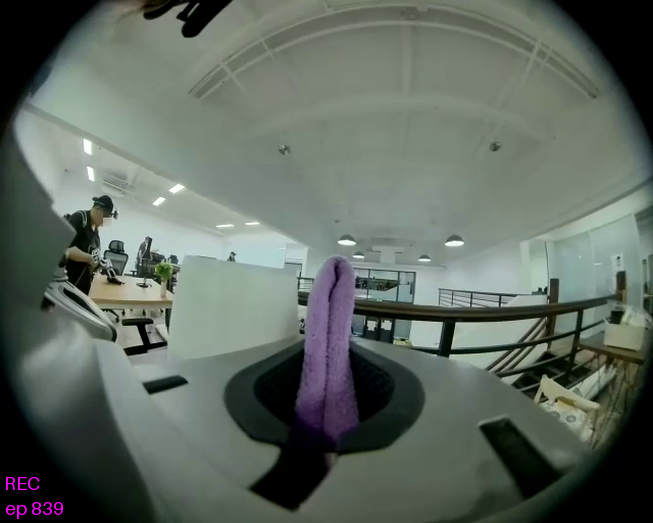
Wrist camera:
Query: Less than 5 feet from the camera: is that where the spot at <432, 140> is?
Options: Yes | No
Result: No
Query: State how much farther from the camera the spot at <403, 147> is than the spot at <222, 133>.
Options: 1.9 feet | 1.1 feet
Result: 1.9 feet
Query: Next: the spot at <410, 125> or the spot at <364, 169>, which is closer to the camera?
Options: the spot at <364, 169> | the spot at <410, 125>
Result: the spot at <410, 125>
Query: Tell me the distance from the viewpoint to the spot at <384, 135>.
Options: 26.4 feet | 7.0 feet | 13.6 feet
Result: 7.0 feet
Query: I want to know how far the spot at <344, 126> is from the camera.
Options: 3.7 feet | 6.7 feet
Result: 6.7 feet
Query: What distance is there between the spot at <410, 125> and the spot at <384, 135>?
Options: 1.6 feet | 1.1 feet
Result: 1.6 feet
